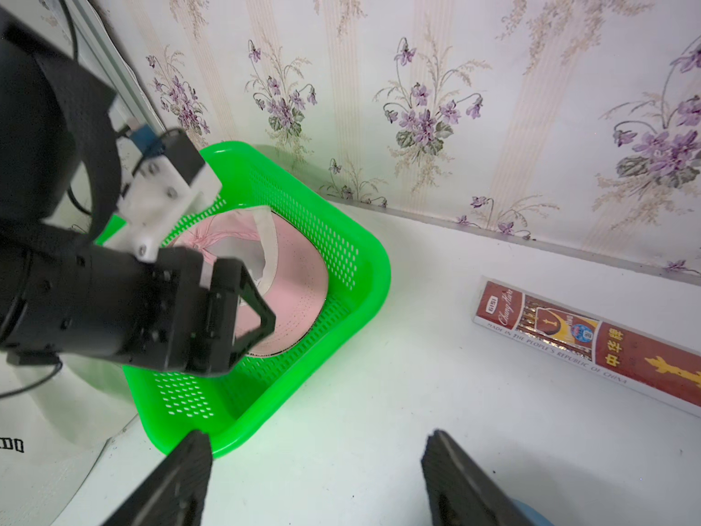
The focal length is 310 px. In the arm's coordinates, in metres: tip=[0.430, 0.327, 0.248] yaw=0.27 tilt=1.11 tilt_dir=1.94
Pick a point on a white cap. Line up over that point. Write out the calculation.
White cap: pixel (27, 454)
Where the gripper would land: (362, 493)
Offset right in the image ~ -0.348 m
Offset up in the image ~ 0.029 m
Image right, in the arm's axes = (cos(yaw), sin(yaw)) = (cos(0.27), sin(0.27)) = (0.964, 0.267)
Image up, in the arm's axes = (-sin(yaw), cos(yaw)) = (-0.267, 0.964)
Move = offset right * image right + offset up * image up = -0.348 * (0.964, 0.267) + 0.029 * (-0.267, 0.964) = (-0.343, -0.065) m
Goal = tip + move = (0.430, 0.327) + (-0.343, -0.065) = (0.087, 0.262) m
Distance to move = sqrt((-0.343)**2 + (-0.065)**2) = 0.349 m
Lined up before the move (within 0.02 m)? 0.349 >= 0.02, so no
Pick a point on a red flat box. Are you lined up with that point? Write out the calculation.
Red flat box: pixel (594, 346)
Where the gripper would land: (362, 493)
Offset right in the image ~ 0.237 m
Offset up in the image ~ 0.112 m
Image right, in the arm's axes = (cos(yaw), sin(yaw)) = (cos(0.27), sin(0.27)) = (0.964, 0.267)
Image up, in the arm's axes = (-sin(yaw), cos(yaw)) = (-0.267, 0.964)
Move = offset right * image right + offset up * image up = 0.237 * (0.964, 0.267) + 0.112 * (-0.267, 0.964) = (0.199, 0.171) m
Goal = tip + move = (0.430, 0.327) + (0.199, 0.171) = (0.629, 0.498) m
Distance to move = sqrt(0.199**2 + 0.171**2) = 0.262 m
Lined up (within 0.02 m)? 0.262 >= 0.02, so no
